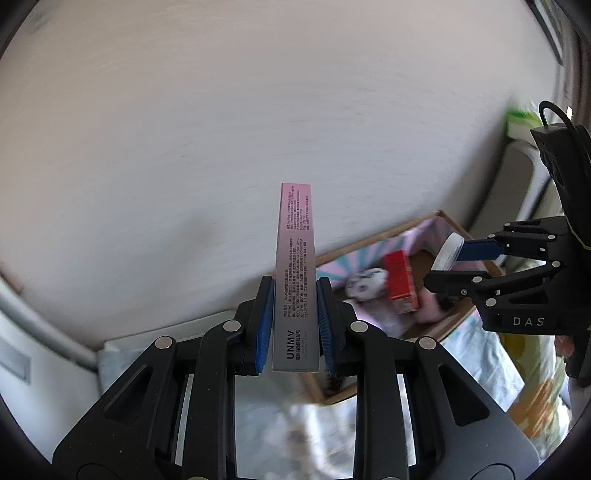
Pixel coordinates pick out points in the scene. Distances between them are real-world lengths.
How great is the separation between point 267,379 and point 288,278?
26.3 cm

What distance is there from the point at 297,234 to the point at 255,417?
29.2 centimetres

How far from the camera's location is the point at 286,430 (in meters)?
0.234

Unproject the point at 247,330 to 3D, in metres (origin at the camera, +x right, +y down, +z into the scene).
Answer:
(-0.017, 0.034, 0.078)

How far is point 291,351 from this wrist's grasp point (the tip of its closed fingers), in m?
0.039

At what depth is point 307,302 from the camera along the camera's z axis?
0.111 meters

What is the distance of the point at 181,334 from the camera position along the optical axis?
31.5 cm

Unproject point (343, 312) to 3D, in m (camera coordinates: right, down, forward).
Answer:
(0.020, 0.031, 0.090)

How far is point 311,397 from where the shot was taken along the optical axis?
0.270m

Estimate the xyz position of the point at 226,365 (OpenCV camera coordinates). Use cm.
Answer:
(-2.0, 3.8, 5.8)

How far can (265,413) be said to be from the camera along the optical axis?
255 millimetres

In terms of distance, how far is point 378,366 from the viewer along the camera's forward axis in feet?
0.181

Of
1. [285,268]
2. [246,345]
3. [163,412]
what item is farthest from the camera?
[285,268]

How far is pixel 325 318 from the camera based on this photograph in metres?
0.086

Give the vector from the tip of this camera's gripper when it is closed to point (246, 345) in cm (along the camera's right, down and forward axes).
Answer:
(-1.6, 0.2, -6.0)

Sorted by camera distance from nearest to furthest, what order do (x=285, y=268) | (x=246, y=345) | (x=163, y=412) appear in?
(x=163, y=412)
(x=246, y=345)
(x=285, y=268)

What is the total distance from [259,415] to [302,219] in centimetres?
29.5

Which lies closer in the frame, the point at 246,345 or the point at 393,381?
the point at 393,381

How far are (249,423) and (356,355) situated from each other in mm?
304

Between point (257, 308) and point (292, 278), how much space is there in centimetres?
3.3

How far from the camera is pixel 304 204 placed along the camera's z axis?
0.487ft

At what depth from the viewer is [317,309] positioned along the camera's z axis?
10.9 centimetres

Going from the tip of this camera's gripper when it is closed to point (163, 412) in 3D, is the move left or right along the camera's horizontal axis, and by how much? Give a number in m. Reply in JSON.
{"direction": "left", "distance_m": 0.036}

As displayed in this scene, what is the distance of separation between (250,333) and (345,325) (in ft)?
0.115

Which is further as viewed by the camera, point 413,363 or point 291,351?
point 291,351

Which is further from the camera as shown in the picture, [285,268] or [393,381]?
[285,268]
